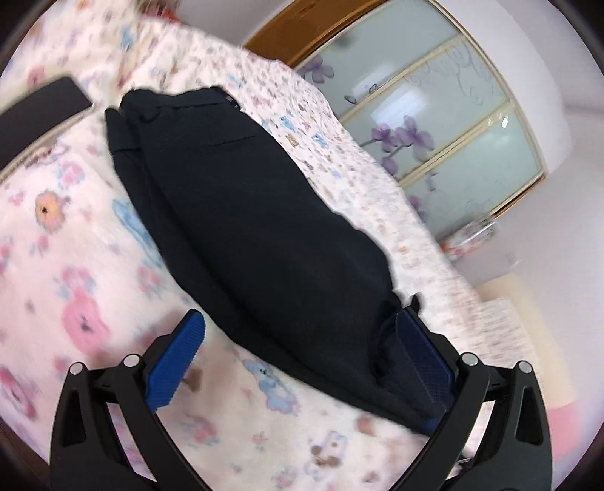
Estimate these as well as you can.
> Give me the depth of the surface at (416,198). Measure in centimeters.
212.3 cm
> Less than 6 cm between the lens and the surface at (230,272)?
no
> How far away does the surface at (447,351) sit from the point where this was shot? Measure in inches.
2.7 in
